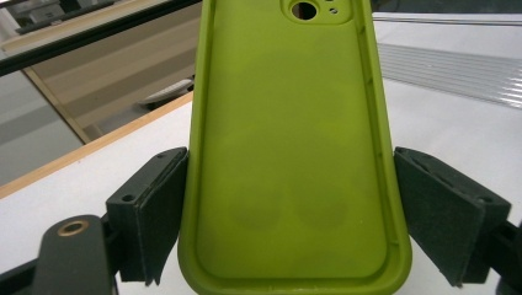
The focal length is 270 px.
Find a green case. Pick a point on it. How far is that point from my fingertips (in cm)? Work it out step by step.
Where the fingertips would meet: at (284, 165), depth: about 11.4 cm
Green case: at (294, 225), depth: about 8.9 cm
Ahead = object depth - fingertip depth = 8.9 - 11.4 = -2.5 cm
Right of the fingertips: about 0.2 cm
Down from the fingertips: about 1.9 cm
Straight-line distance = sqrt(ahead^2 + right^2 + down^2) = sqrt((-2.5)^2 + 0.2^2 + 1.9^2) = 3.1 cm
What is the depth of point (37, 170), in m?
0.43
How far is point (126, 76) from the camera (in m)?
1.30
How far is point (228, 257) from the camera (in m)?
0.09
